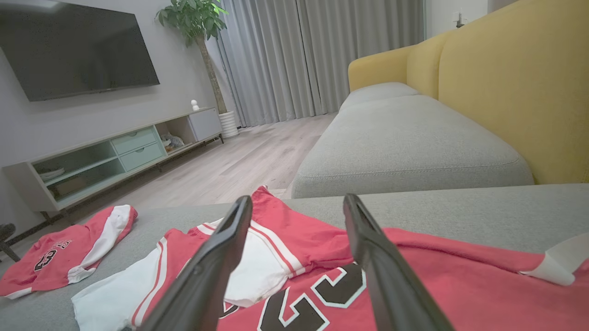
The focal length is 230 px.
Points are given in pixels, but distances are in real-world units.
**I'd like to know the distance between the spot at pixel <401, 213> and the spot at pixel <281, 169>. Answer in a sentence.**
The segment joining the spot at pixel <401, 213> and the spot at pixel <281, 169> has a length of 140.7 cm.

**Give the pixel coordinates of any jersey.**
<459, 285>

**Does the spot at pixel <276, 268> appear deeper in the image than the spot at pixel <56, 272>? Return a boolean.**
False

